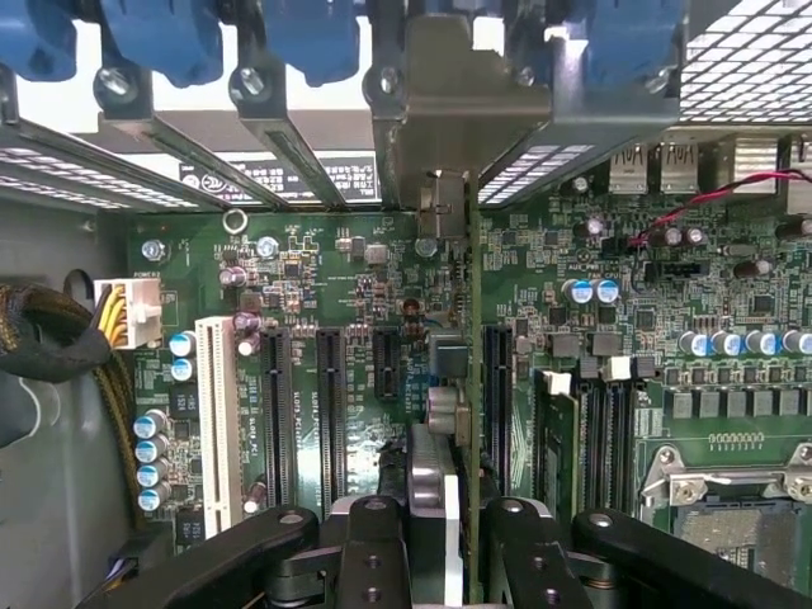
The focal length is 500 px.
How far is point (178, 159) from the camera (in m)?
0.106
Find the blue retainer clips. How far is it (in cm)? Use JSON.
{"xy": [312, 33], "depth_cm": 6.5}
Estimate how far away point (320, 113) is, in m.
0.080
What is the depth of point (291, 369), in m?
0.186
